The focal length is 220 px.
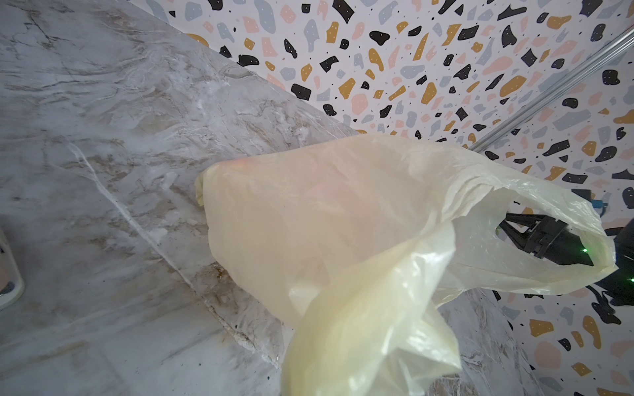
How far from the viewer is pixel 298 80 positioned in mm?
582

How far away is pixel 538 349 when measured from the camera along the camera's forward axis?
0.61 metres

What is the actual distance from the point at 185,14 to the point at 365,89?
1.452 feet

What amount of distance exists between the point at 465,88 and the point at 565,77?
0.29m

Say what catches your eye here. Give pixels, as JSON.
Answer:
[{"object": "bag", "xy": [342, 222]}]

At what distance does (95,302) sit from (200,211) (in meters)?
0.13

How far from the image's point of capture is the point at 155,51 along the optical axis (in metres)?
0.38

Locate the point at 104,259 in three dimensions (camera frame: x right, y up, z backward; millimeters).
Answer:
(-201, -48, -215)

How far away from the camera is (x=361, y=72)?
1.913ft

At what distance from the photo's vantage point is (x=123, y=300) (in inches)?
8.16

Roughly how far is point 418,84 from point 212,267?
67.3 cm

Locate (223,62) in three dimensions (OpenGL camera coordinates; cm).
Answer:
(-19.2, 28.7, -47.5)

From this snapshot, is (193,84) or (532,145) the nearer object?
(193,84)

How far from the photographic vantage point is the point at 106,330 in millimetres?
192

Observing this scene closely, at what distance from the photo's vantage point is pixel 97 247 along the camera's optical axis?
0.709ft

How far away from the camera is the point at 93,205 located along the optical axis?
0.23m

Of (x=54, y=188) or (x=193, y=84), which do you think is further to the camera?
(x=193, y=84)

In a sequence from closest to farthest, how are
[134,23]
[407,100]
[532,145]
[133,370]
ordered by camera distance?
[133,370] < [134,23] < [407,100] < [532,145]
